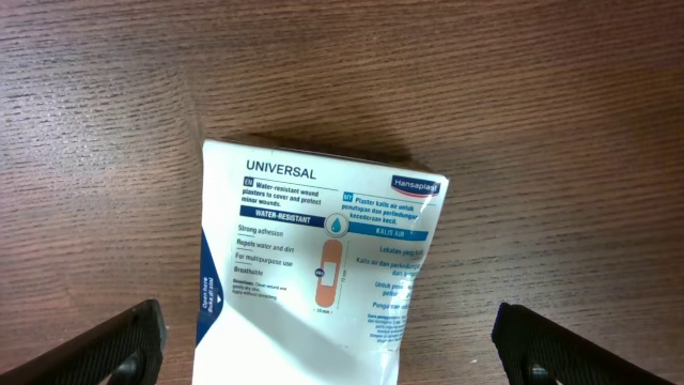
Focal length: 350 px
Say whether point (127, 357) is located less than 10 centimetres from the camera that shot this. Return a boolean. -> true
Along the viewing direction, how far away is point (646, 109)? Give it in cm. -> Depth: 14.9 centimetres.
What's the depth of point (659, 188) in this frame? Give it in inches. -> Point (659, 188) sits about 6.2 inches away.
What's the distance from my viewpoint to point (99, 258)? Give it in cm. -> Depth: 15.6 centimetres.
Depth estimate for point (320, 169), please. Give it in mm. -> Roughly 110 millimetres.
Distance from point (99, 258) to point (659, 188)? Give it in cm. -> It's about 25.7 centimetres.
